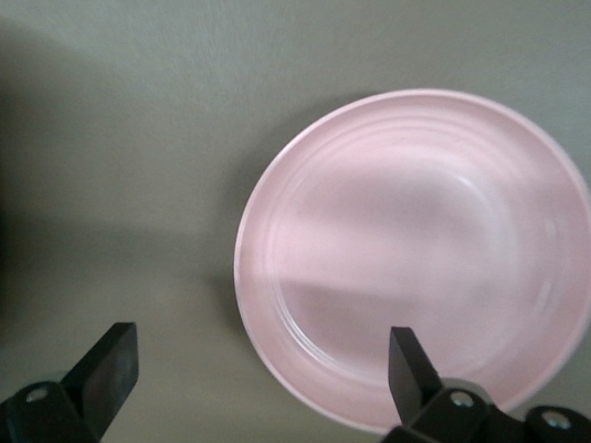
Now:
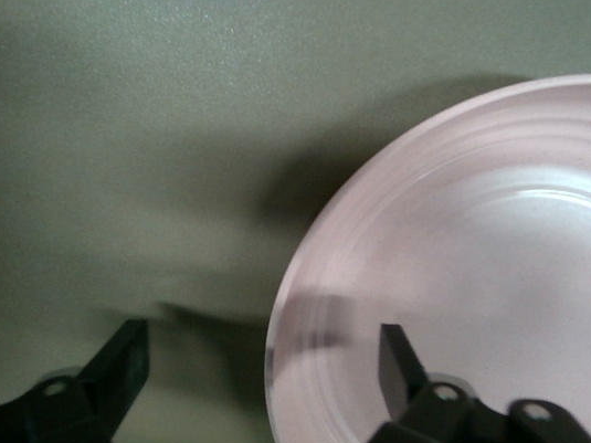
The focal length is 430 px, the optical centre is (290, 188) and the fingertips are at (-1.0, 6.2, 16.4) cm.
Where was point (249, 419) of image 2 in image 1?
[239, 337]
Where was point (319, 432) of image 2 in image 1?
[283, 338]
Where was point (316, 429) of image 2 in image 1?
[281, 335]
